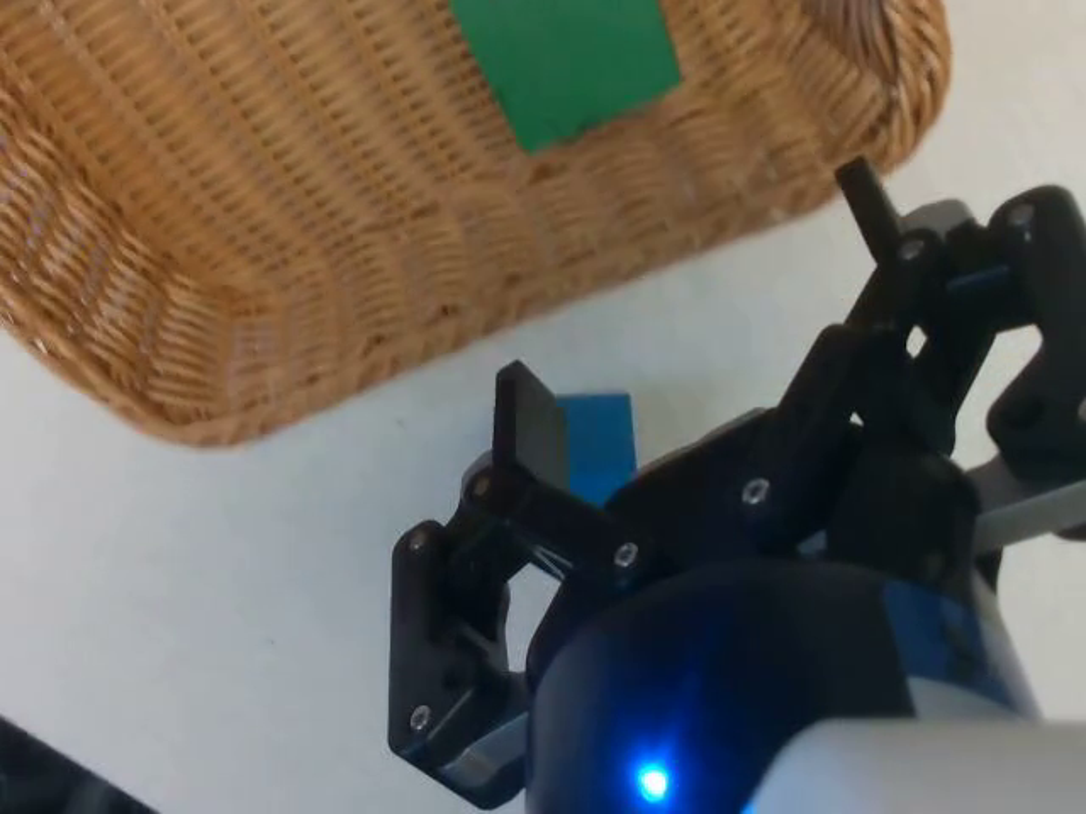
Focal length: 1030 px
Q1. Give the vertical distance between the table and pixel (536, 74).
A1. 7.1cm.

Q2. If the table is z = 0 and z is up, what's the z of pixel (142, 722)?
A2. 0.0cm.

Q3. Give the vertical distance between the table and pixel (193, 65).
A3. 1.5cm.

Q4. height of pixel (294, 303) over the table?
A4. 2.4cm.

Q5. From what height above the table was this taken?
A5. 34.4cm.

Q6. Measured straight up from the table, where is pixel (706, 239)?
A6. 6.2cm.

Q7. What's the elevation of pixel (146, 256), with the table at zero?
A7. 1.8cm.

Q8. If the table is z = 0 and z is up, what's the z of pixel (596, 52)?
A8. 7.2cm.

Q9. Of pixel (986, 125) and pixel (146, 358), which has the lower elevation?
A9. Pixel (986, 125).

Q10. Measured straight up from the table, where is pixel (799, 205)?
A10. 6.7cm.

